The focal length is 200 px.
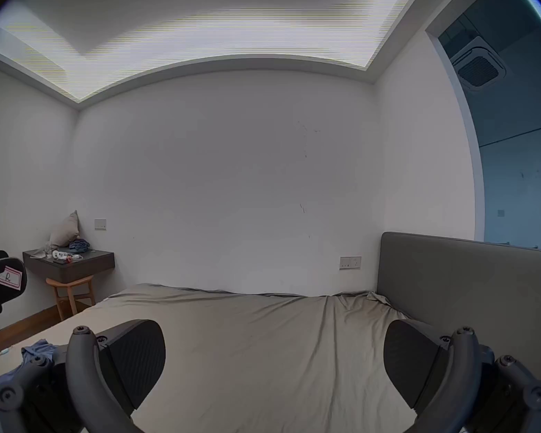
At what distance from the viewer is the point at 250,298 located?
129.9 cm

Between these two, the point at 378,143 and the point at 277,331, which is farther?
the point at 378,143

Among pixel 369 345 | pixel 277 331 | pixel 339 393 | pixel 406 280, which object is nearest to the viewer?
pixel 339 393

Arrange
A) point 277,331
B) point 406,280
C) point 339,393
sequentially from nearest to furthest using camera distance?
point 339,393 < point 277,331 < point 406,280

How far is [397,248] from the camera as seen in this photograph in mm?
1120

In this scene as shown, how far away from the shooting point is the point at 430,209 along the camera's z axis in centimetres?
89.0

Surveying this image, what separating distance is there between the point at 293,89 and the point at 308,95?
131 millimetres

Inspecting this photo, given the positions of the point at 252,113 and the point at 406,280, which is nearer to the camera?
the point at 406,280

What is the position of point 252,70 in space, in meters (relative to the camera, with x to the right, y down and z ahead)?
(-0.156, -1.277, 1.410)

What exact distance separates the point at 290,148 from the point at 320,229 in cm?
63.6

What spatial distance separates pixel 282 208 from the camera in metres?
1.390

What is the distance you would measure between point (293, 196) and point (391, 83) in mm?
1244

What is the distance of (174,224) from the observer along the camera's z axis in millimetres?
1386

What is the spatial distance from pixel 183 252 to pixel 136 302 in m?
0.516

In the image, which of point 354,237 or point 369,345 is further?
point 354,237

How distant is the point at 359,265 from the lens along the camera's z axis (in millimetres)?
1383

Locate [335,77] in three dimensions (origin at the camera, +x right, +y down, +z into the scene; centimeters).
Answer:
(56.8, -124.5, 141.4)

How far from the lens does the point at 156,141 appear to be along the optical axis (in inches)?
54.99

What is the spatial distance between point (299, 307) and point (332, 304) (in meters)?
0.241

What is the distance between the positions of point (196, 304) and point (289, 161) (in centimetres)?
117.4

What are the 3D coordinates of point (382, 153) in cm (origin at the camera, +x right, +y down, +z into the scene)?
(91.3, -53.2, 139.9)

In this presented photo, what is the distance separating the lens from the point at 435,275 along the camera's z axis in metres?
0.729

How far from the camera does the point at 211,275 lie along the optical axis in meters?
1.379
